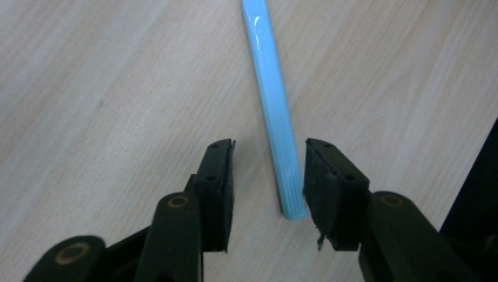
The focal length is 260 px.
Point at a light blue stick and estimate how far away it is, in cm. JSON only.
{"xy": [256, 17], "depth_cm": 12.6}
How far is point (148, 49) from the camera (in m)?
0.125
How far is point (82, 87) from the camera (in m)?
0.120
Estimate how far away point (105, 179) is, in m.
0.121
